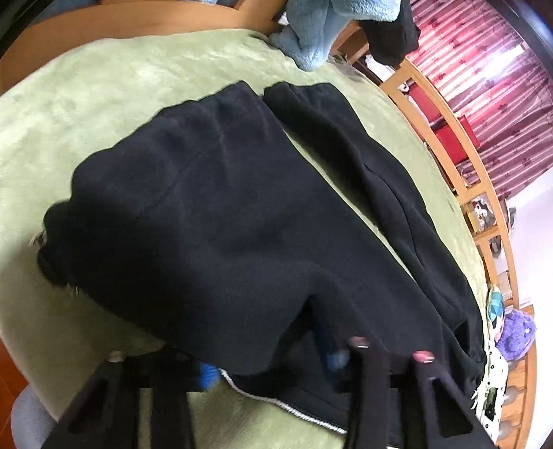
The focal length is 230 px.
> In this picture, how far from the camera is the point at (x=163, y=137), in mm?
About 110 mm.
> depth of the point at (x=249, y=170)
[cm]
About 15.6 cm.
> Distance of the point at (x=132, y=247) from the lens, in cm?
The depth is 7.7 cm.
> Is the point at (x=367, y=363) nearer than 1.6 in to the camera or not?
nope
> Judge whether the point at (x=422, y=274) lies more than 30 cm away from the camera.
nope
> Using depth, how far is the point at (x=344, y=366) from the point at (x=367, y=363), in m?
Around 0.008 m.
